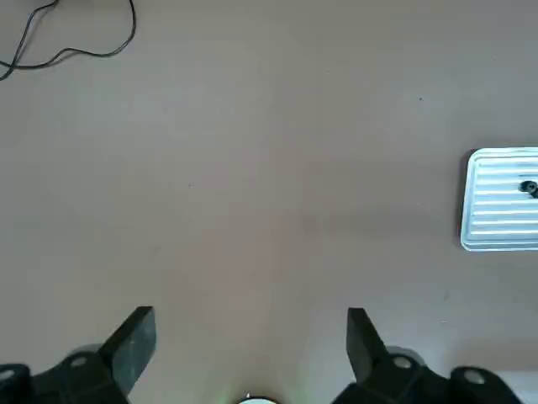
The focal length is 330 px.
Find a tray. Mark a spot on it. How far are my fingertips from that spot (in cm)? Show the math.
Where the fingertips would meet: at (253, 312), depth ≈ 15.6 cm
Tray: at (503, 211), depth ≈ 62.6 cm
Ahead = object depth - fingertip depth = 62.6 - 15.6 = 47.0 cm
Right of the fingertips ≈ 46.0 cm
Down from the fingertips ≈ -4.1 cm
Straight-line distance = √(ahead² + right² + down²) = √(47.0² + 46.0² + (-4.1)²) = 65.9 cm
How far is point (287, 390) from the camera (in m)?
0.720
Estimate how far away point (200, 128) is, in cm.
60.2
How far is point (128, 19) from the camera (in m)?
0.564
